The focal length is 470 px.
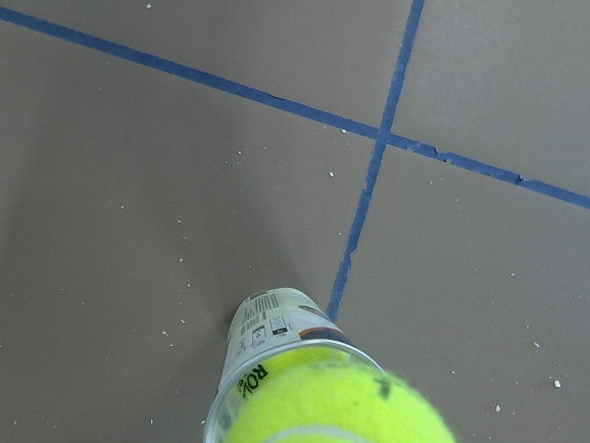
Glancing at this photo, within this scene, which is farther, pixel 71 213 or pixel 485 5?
pixel 485 5

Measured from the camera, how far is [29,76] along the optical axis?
1.224 ft

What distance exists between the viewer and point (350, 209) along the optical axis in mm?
393

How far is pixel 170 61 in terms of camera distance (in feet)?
1.255

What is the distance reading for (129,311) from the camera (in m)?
0.376

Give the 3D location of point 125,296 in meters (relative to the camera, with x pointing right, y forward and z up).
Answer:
(-0.133, 0.376, -0.059)

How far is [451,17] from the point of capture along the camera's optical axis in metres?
0.405

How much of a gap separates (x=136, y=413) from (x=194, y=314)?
0.088m

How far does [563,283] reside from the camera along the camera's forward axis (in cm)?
41.0

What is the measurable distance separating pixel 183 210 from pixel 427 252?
0.204m

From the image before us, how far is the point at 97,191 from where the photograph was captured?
0.376 meters

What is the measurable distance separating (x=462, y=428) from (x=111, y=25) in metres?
0.439

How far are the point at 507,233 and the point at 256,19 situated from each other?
10.95 inches

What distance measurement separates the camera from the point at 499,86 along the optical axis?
408 millimetres

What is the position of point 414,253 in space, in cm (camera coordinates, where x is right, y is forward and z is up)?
(10.1, 39.8, -2.7)

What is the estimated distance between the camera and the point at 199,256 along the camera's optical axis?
38.1 cm

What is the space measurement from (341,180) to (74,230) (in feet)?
0.708

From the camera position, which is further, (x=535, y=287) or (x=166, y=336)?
(x=535, y=287)

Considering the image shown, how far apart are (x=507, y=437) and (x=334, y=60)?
0.351 m

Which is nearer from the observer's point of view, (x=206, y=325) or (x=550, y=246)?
(x=206, y=325)

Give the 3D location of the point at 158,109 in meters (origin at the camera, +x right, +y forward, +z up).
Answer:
(-0.109, 0.381, 0.090)
